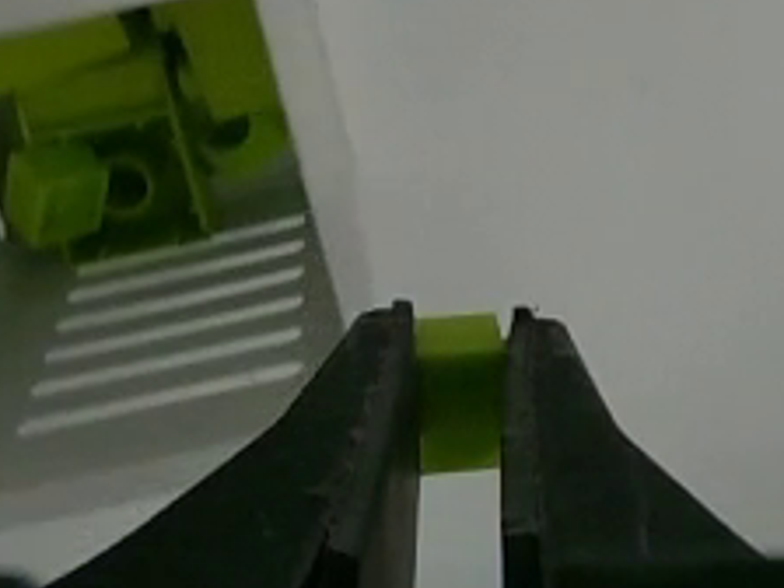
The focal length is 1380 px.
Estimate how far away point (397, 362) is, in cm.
12.6
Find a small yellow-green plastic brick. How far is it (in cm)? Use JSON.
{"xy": [460, 348], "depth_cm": 13.7}
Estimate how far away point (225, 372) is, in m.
0.246
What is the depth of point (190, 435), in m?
0.228
